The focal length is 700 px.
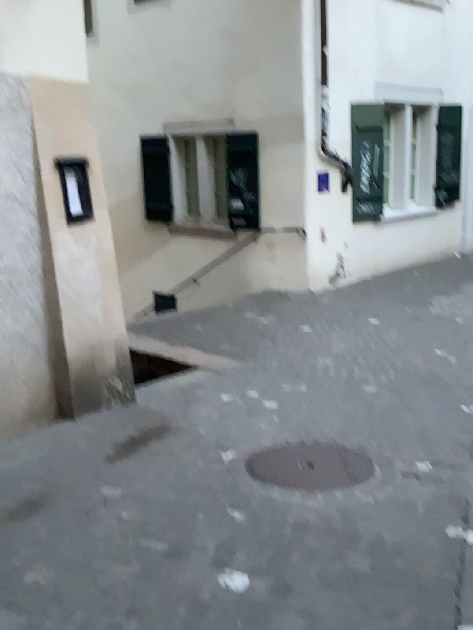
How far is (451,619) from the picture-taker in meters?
2.48

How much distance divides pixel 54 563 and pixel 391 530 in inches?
56.5

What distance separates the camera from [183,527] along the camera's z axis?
10.3 ft

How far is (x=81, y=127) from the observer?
4901 millimetres

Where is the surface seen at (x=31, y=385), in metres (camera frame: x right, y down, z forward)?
(-1.28, 0.43, 4.47)

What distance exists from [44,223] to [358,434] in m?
2.40

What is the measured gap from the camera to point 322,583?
2.69 m

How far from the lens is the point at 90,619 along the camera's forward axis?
2.40 metres

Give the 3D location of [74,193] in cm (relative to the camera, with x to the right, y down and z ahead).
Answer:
(-111, -83, 481)

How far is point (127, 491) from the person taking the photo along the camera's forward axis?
139 inches

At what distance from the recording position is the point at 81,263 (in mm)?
4868

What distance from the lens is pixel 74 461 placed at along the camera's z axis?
12.8ft

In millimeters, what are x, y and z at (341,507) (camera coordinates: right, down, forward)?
(503, 913, 3401)

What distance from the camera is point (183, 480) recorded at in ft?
12.1

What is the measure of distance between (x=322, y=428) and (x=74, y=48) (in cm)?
311
